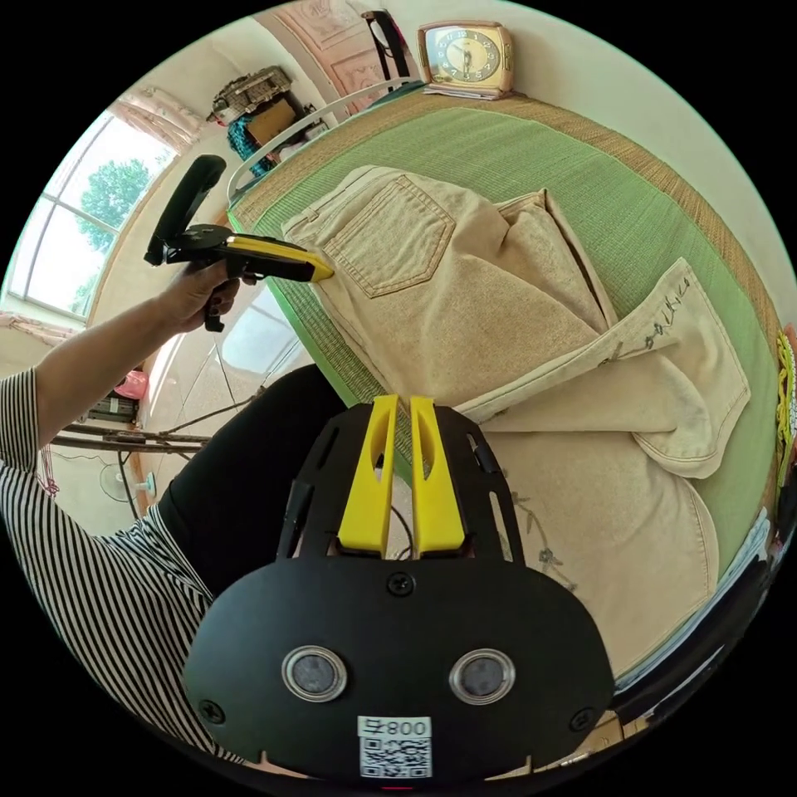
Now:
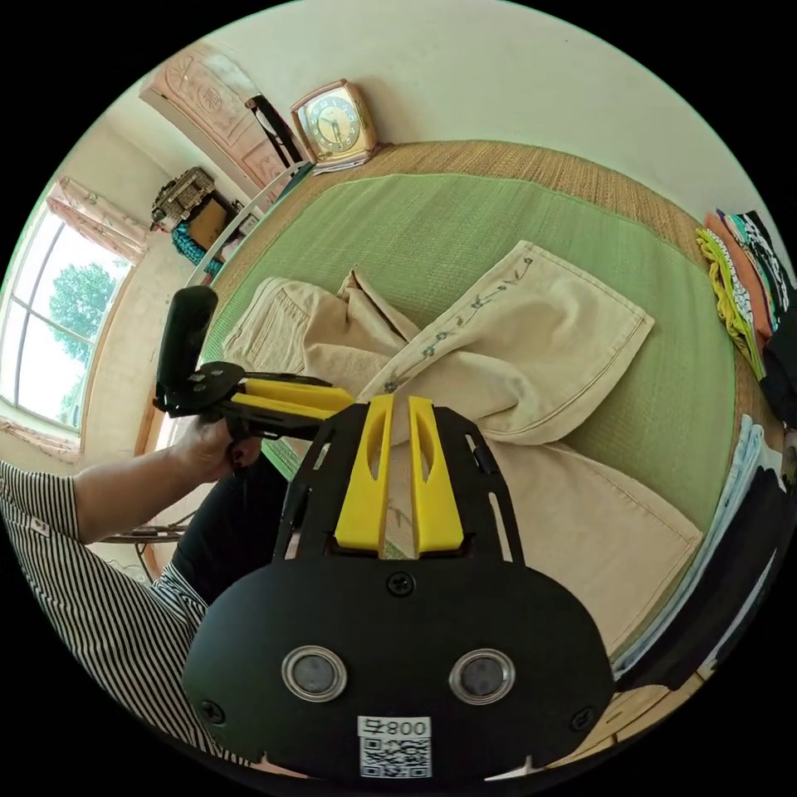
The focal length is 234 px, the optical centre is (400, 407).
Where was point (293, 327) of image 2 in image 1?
[419, 223]
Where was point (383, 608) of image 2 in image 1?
on the gripper
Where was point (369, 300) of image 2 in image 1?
[560, 234]
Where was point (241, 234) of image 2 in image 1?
[305, 138]
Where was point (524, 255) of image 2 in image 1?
[684, 274]
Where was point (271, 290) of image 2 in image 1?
[382, 175]
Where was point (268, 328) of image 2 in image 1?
[370, 216]
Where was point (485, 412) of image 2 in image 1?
[657, 428]
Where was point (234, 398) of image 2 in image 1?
moved
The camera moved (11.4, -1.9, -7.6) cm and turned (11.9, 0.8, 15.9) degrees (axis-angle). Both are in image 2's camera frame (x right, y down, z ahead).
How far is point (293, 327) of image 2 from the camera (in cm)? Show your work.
Same point in image 1: (419, 223)
Lens distortion: too large to triangulate
Depth by eye ~ 27.9 cm
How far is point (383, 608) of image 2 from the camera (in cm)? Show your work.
Same point in image 1: it moves with the camera, so can't triangulate
Depth by eye ~ 4.0 cm
